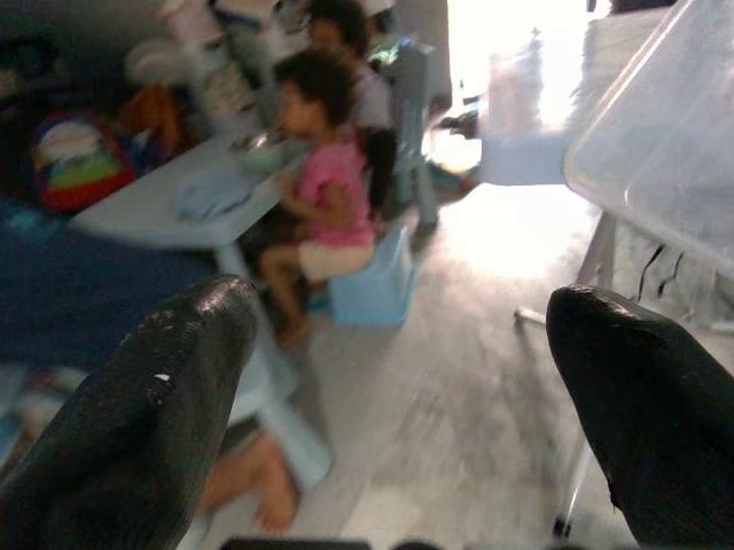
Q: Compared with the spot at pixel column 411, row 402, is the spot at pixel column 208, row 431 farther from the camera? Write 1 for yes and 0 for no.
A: 0
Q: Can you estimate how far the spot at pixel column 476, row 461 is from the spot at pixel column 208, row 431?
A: 37.0 in.
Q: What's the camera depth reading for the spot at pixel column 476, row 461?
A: 36.1 in.
